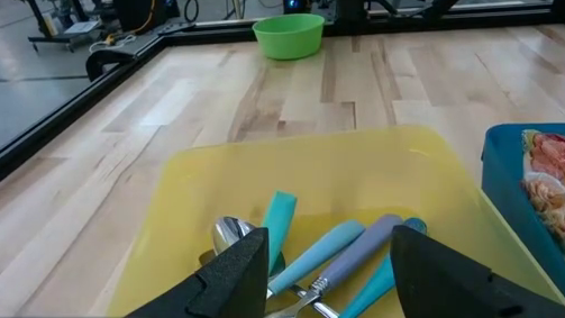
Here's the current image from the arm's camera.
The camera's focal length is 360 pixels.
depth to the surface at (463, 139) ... 0.354 m
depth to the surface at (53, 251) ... 0.288 m
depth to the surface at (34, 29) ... 4.991 m
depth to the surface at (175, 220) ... 0.238 m
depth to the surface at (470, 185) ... 0.202 m
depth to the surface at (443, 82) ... 0.470 m
